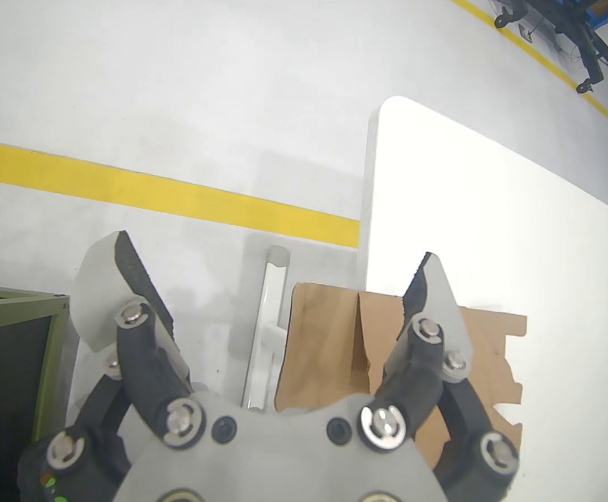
Prompt: Camera-to-spot at pixel (x=52, y=242) range?
A. 593 mm
B. 968 mm
Response: A

Prompt: What is the depth value of the spot at pixel (x=48, y=289)?
A. 912 mm
B. 579 mm
Response: B

Prompt: Figure out the depth difference between the spot at pixel (x=313, y=262) and the closer spot at pixel (x=539, y=341)
A. 1001 mm
B. 584 mm
Response: B

Prompt: depth from camera for the spot at pixel (x=91, y=22)
A. 2873 mm
B. 1390 mm
C. 5936 mm
D. 673 mm
Response: D

